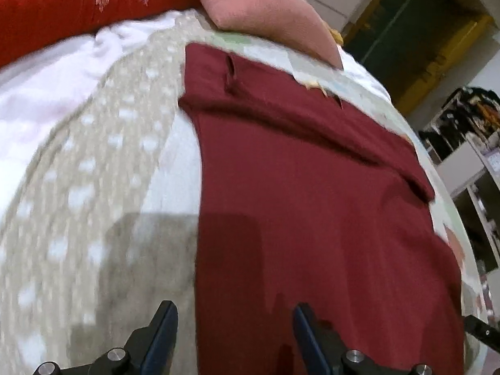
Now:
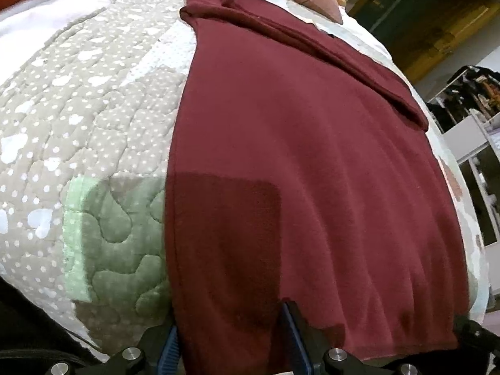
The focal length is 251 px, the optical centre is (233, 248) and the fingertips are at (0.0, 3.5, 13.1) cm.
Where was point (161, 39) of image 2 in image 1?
[160, 162]
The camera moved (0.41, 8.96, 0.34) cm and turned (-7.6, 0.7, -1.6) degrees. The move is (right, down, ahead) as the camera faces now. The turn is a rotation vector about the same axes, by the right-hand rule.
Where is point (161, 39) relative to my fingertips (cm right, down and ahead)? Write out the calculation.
In image 1: (160, 162)
Lens distortion: too large to triangulate
Depth by eye ≈ 17.3 cm
Right of the camera ≈ -7.1 cm
Down from the camera ≈ -20.4 cm
Offset = (right, down, depth) - fingertips = (-7.1, -20.4, 17.3) - (0.0, 3.5, 13.1) = (-7.1, -23.9, 4.2) cm
Between the fingers? no
